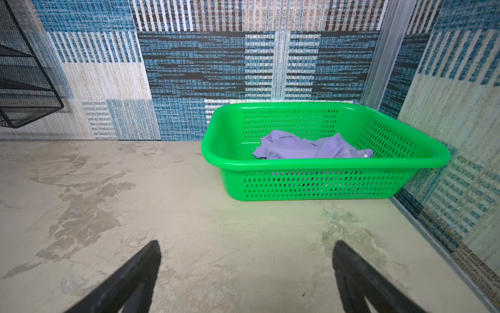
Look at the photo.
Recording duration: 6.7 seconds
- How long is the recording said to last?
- 6.7 seconds
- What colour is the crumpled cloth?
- The crumpled cloth is light purple.
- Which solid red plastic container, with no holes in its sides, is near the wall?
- The plastic container near the wall is actually green and has holes in its sides.
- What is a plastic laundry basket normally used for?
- It is normally used for holding or carrying clothes and other laundry.
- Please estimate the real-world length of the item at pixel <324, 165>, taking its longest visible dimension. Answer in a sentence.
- In real life, the item at pixel <324, 165> is about 354 mm long.
